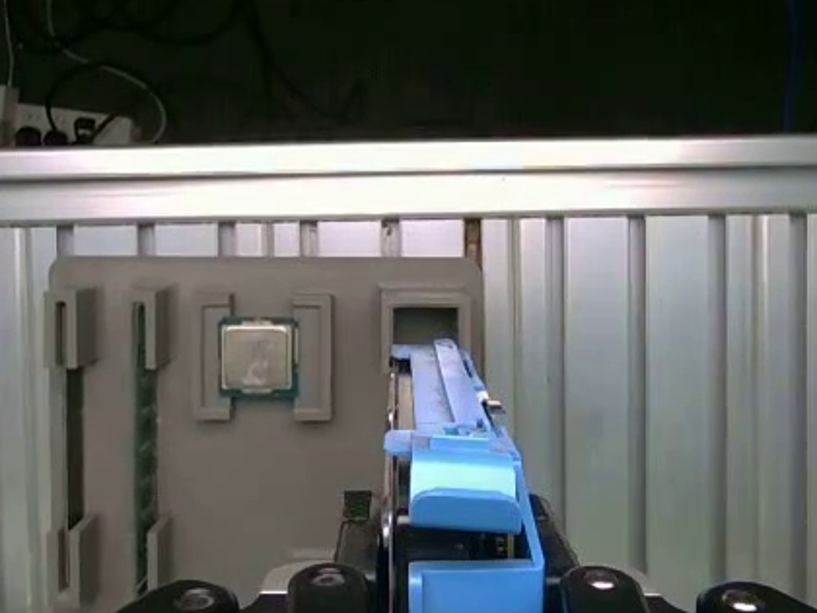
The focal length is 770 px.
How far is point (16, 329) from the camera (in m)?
0.376
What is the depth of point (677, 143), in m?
0.373
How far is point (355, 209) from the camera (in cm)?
37.6
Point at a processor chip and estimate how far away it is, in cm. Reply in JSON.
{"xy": [257, 347], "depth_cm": 35.6}
